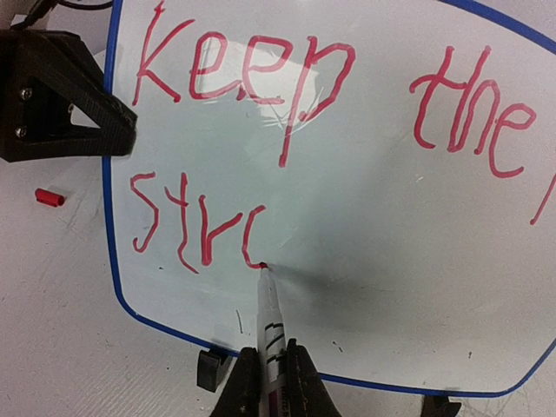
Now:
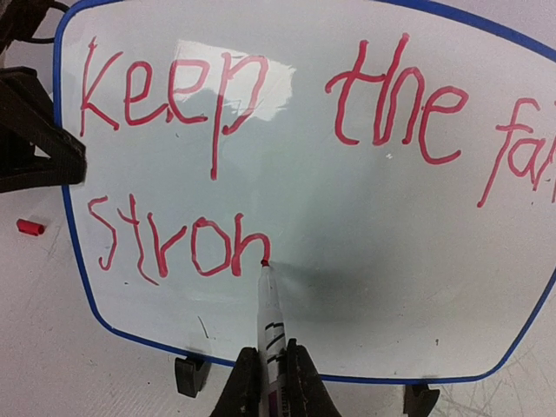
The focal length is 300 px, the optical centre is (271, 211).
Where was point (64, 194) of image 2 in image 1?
[104, 165]
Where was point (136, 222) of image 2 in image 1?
[185, 204]
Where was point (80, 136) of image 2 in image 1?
[132, 105]
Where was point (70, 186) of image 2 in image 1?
[113, 157]
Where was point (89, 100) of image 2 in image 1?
[148, 67]
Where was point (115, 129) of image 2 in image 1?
[176, 100]
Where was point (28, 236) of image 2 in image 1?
[46, 207]
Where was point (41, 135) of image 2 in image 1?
[87, 99]
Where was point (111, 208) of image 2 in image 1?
[158, 185]
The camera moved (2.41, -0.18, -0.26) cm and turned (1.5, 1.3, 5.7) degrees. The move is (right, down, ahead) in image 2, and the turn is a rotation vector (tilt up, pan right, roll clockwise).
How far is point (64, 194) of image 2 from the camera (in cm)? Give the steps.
In image 1: (104, 165)
Lens distortion: too large to triangulate
Depth by eye ~ 14.2 cm
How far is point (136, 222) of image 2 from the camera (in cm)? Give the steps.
In image 1: (185, 204)
Lens distortion: too large to triangulate
Depth by eye ~ 14.2 cm
